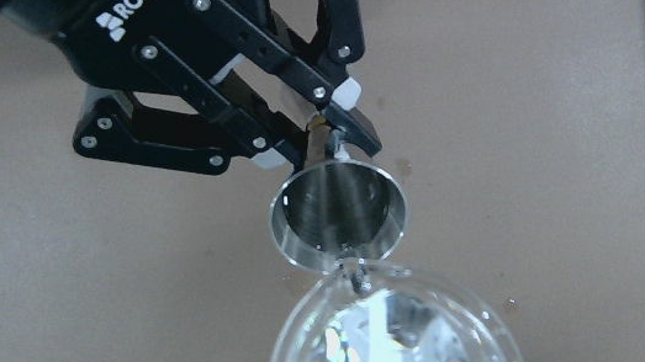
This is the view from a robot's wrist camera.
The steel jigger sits 0.210 meters from the camera.
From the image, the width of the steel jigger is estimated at 0.047 meters.
